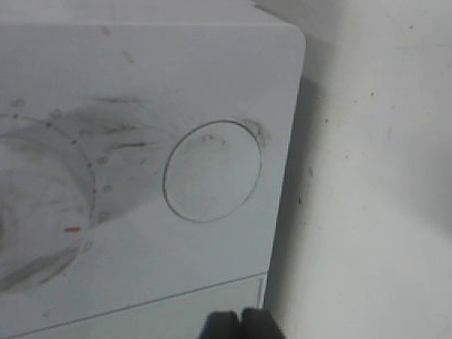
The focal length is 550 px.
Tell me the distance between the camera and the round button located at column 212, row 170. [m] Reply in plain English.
It's roughly 0.179 meters from the lens.

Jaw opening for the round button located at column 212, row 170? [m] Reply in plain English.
Best guess: 0.035 meters.

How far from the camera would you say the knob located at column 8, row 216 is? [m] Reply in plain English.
The depth is 0.135 meters.

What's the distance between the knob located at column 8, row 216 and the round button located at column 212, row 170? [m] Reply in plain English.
roughly 0.066 meters

